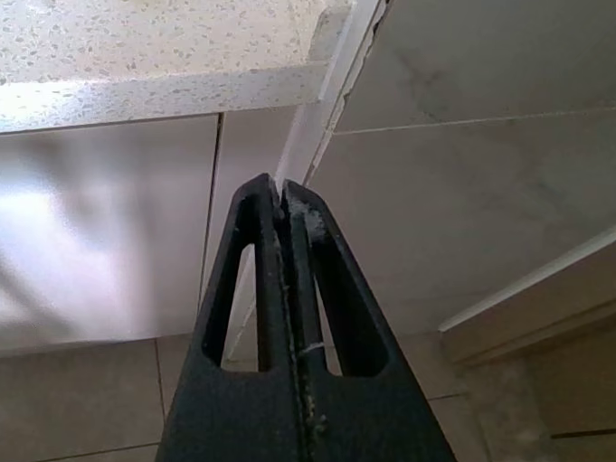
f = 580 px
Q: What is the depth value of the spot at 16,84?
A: Somewhere near 0.286 m.
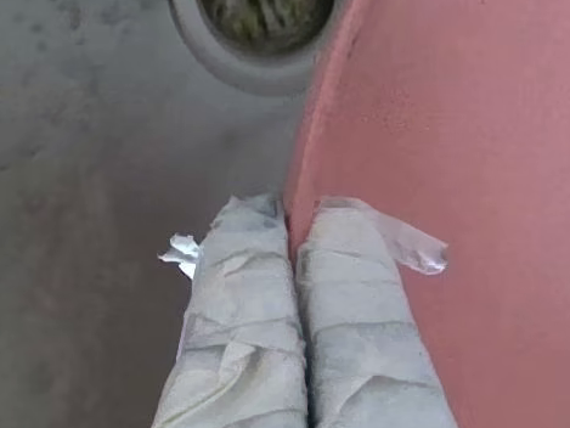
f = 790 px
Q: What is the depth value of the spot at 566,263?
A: Somewhere near 0.187 m.
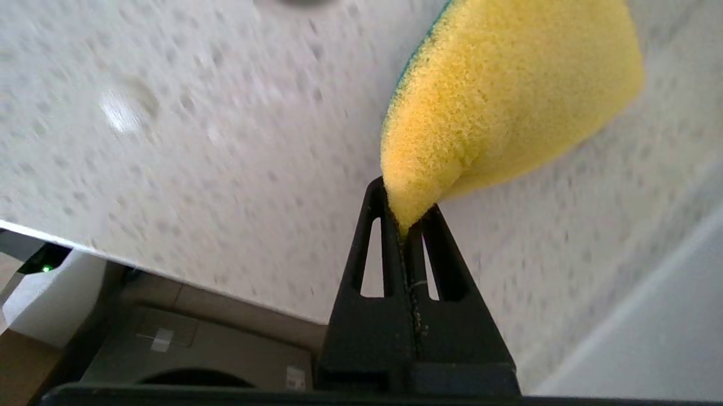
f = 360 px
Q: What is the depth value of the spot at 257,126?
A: Somewhere near 0.109 m.
